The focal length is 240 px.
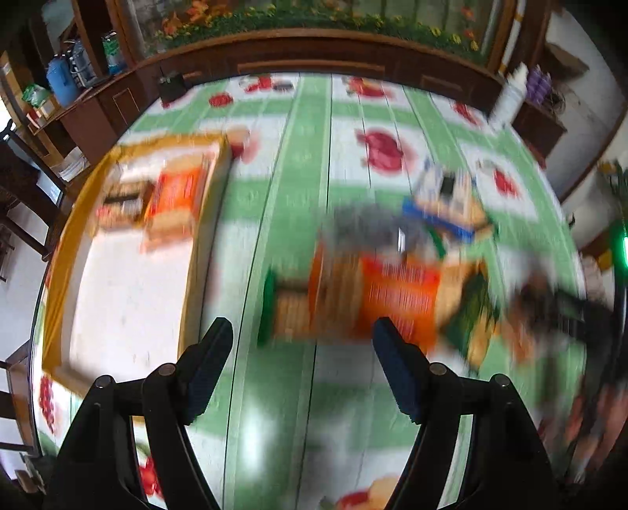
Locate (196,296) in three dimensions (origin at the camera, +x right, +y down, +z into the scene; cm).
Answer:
(-8.3, 3.1, 17.7)

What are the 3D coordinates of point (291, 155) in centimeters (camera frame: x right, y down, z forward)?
(-1.3, -11.9, 26.7)

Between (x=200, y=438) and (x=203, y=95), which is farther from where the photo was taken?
(x=203, y=95)

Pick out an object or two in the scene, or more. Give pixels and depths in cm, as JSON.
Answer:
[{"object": "orange packet", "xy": [173, 196], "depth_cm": 21.8}, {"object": "yellow-rimmed tray", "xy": [204, 243], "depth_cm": 19.5}]

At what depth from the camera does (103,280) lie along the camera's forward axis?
19.9 cm

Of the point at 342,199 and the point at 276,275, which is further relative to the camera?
the point at 342,199

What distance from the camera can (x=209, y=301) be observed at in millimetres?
194

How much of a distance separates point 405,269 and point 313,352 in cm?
9.3

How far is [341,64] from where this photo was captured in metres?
0.81

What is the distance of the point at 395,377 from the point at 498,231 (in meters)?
0.26

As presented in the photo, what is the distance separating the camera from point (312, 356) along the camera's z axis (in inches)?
6.88

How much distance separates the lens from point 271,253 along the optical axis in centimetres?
21.2

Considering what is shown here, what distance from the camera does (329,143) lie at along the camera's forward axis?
27.8 cm

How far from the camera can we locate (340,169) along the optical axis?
25.7cm

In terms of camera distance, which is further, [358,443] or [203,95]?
[203,95]

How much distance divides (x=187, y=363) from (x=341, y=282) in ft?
0.36

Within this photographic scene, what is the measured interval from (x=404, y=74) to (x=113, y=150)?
45.97 inches

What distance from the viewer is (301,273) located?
0.669 feet
